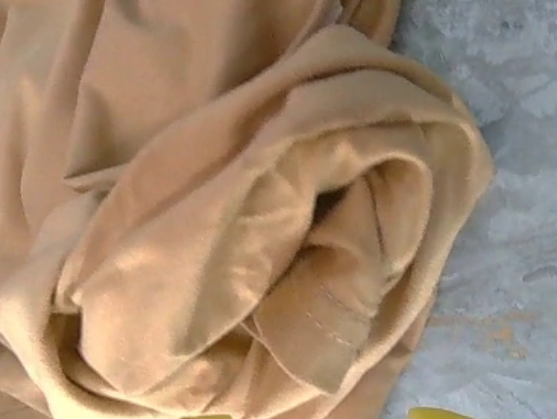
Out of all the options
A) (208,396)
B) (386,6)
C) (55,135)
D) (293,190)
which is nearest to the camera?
(293,190)

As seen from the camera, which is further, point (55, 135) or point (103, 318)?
point (55, 135)

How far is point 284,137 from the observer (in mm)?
119

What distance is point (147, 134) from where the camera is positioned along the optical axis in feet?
0.61

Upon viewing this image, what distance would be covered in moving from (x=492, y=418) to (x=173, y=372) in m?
0.10

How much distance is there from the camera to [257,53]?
175mm

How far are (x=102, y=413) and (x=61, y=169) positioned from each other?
0.09m

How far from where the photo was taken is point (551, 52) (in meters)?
0.16

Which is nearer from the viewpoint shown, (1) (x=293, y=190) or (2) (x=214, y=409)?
(1) (x=293, y=190)

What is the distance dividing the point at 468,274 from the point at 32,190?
0.15 metres

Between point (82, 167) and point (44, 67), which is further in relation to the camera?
point (44, 67)

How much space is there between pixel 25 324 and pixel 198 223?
6.5 centimetres

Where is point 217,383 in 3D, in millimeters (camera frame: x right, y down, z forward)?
(-16, 45, 155)

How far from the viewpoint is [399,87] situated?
125 millimetres

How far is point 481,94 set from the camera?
17.1 cm

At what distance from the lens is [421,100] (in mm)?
124

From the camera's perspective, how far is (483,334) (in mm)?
175

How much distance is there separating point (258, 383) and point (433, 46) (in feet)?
0.37

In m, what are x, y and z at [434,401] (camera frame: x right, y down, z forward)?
(0.050, 0.061, 0.185)

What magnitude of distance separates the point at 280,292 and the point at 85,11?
0.13 meters

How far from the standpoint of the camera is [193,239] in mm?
127

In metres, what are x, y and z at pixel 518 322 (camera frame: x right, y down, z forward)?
(0.070, 0.033, 0.169)

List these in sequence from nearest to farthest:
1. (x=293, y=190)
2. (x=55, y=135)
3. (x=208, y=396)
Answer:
(x=293, y=190), (x=208, y=396), (x=55, y=135)
